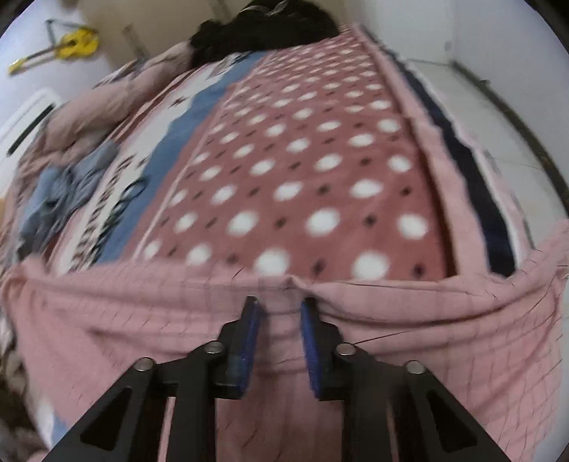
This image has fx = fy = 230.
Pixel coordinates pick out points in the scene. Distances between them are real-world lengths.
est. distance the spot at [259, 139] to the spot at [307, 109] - 0.075 metres.
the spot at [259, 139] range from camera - 0.242 metres.
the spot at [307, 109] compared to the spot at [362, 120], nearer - The spot at [362, 120].
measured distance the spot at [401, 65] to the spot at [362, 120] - 0.271 metres.
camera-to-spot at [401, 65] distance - 0.322 metres.
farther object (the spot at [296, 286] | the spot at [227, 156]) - The spot at [227, 156].
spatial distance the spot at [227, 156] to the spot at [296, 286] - 0.176 metres.
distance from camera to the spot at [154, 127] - 0.406 metres.
